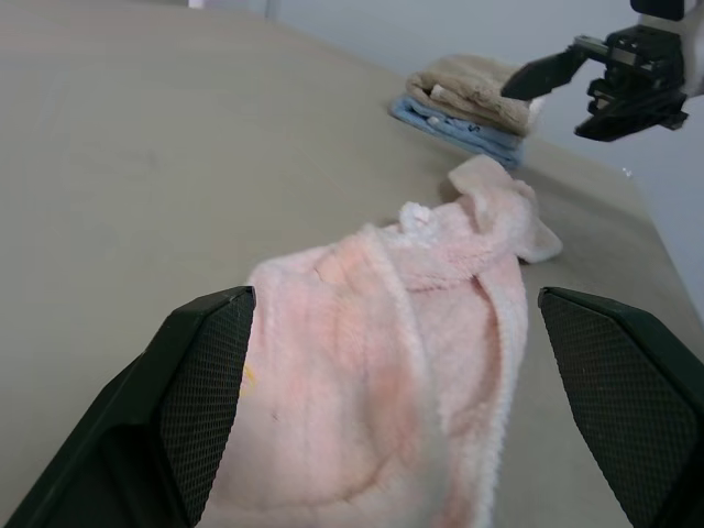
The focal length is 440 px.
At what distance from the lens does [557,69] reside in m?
0.341

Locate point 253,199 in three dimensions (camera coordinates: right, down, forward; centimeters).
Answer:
(-6.0, -4.1, 26.4)

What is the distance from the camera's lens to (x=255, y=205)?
10.25 inches

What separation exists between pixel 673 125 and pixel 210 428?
0.369 metres

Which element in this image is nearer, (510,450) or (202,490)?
(202,490)

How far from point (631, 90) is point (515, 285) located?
6.59 inches

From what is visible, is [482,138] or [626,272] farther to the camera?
[482,138]

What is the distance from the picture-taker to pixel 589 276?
320mm

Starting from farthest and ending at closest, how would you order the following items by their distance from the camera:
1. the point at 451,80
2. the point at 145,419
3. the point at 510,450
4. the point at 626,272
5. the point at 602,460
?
the point at 451,80, the point at 626,272, the point at 510,450, the point at 602,460, the point at 145,419

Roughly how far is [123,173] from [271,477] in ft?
0.636

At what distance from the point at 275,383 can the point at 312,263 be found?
73 millimetres

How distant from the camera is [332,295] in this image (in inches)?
8.16

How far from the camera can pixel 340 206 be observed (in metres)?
0.289

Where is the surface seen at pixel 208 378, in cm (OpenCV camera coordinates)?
(-2.5, 2.0, 7.5)

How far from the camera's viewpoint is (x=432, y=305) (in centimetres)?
22.9

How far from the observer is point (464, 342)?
0.214 m

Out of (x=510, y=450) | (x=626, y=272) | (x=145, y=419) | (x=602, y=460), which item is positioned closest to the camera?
(x=145, y=419)

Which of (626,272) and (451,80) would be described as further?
(451,80)

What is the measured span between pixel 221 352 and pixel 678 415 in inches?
2.92

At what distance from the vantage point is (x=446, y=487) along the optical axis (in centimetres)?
15.0

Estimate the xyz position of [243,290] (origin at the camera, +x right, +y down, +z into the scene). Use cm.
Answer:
(-2.5, 0.6, 9.9)

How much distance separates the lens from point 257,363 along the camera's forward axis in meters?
0.167

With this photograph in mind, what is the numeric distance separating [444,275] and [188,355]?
0.198 m
